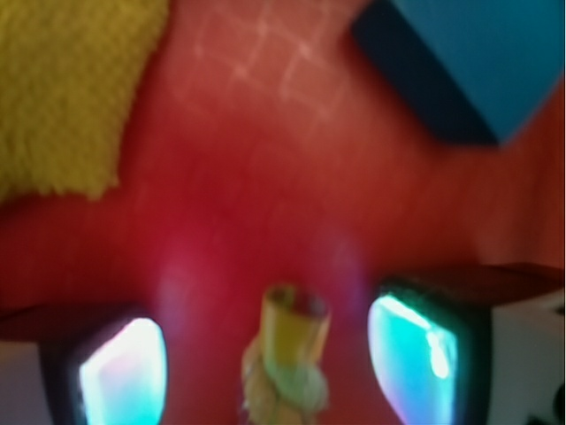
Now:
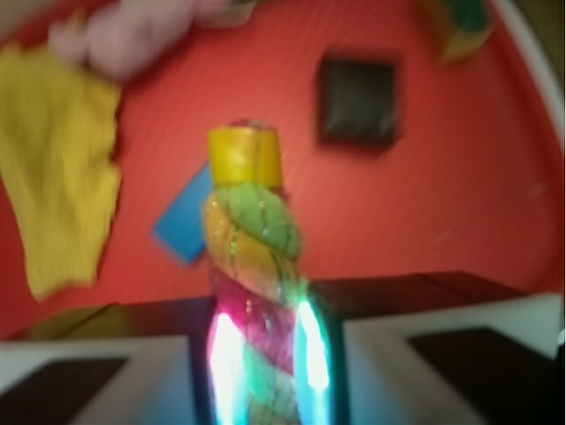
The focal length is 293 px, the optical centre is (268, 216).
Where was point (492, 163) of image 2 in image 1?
out of view
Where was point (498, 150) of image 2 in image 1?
out of view
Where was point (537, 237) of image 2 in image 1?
out of view
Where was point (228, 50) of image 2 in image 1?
out of view
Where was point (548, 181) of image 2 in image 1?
out of view
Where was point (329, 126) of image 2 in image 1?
moved
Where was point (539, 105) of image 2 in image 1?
out of view
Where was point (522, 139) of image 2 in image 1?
out of view
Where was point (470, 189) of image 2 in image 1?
out of view
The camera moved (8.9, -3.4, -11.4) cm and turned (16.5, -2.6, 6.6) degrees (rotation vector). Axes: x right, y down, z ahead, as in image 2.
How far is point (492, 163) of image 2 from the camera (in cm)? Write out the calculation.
In image 1: out of view, so can't triangulate
Depth by eye ≈ 16.9 cm
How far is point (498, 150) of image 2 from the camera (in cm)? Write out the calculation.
In image 1: out of view, so can't triangulate
Depth by eye ≈ 16.9 cm
